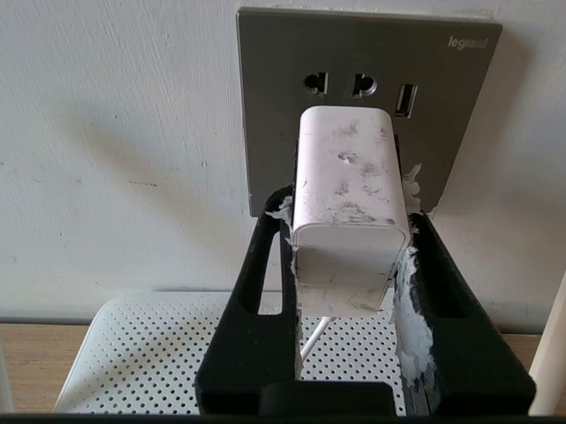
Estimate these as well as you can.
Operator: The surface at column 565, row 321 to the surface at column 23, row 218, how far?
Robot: 253 mm.
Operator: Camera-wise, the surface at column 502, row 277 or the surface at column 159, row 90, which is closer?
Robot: The surface at column 159, row 90.
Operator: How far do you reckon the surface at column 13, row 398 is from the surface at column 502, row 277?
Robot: 285 mm.
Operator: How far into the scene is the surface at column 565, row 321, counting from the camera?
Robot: 139 mm.
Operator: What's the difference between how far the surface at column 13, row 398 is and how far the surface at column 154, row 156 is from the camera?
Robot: 48 mm.
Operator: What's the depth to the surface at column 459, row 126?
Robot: 147 mm.
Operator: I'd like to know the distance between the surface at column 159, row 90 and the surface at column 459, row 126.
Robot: 119 mm.
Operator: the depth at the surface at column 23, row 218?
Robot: 204 mm.
